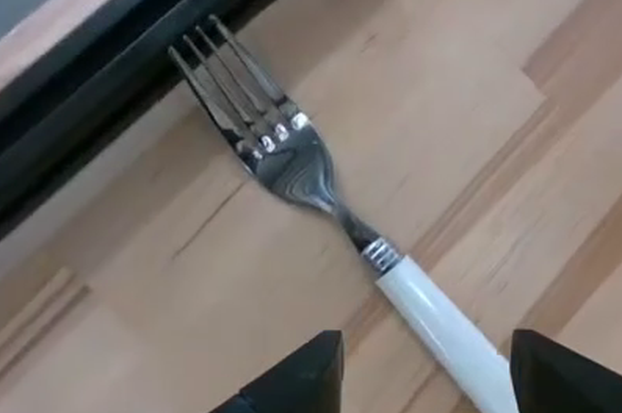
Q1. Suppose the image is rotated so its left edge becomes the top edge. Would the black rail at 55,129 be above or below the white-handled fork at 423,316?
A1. above

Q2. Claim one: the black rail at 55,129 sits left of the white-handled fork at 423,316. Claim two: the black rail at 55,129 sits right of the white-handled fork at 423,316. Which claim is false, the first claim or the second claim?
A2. the second claim

